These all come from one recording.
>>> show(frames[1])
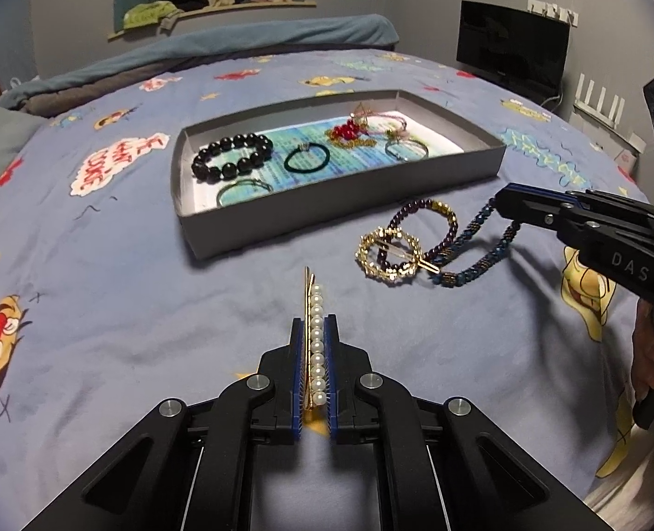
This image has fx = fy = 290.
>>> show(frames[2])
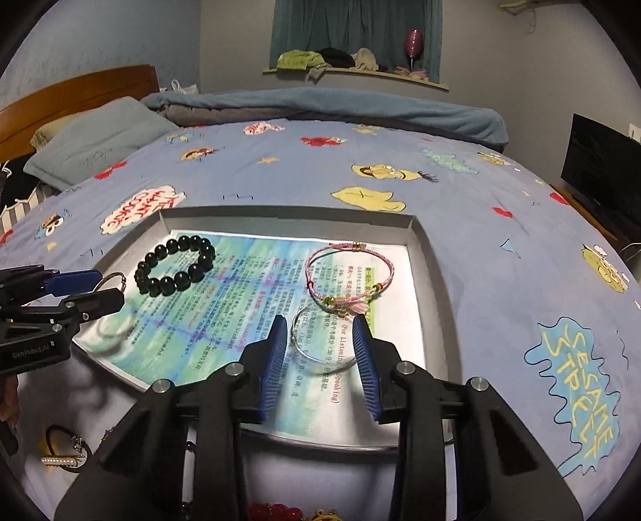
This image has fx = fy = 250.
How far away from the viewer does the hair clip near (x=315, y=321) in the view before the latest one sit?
12.3 cm
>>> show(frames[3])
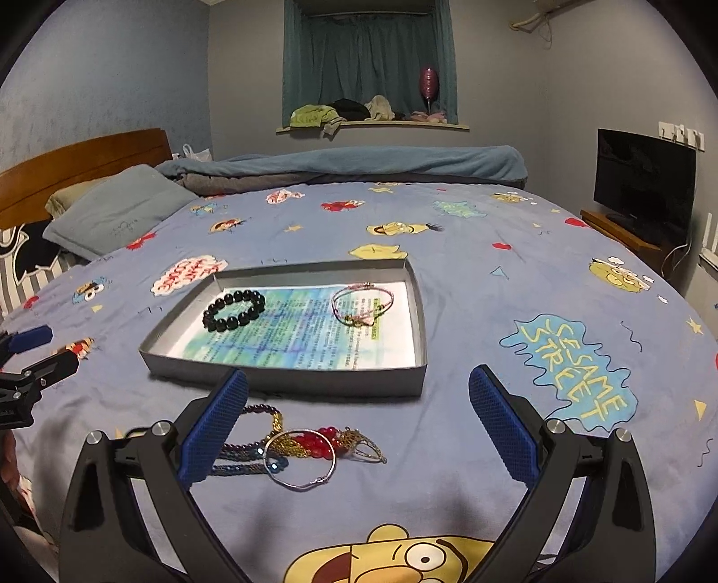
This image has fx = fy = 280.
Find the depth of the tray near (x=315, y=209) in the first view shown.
18.4 cm
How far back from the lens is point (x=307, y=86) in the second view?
173.5 cm
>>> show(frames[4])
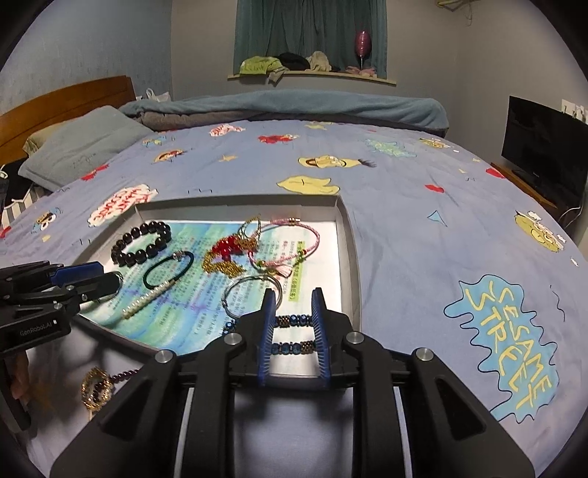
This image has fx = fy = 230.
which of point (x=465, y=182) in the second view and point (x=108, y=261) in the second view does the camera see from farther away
point (x=465, y=182) in the second view
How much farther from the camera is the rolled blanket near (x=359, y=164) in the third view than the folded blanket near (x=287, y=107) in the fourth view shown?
16.6 cm
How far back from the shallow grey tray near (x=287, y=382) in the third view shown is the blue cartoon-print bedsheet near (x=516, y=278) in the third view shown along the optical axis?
14.4 cm
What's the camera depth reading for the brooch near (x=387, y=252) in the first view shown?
17.3 cm
